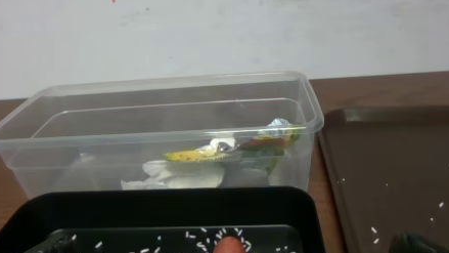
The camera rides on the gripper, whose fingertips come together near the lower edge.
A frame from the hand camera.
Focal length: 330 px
L/R offset to the black tray at (120, 218) from the tips in cm? Just the number. Use signs: + is right. Answer: -11.1
how far till the fingertips are even with the black tray at (120, 218)
Report lengths in cm. Just the number. Answer: 18.2
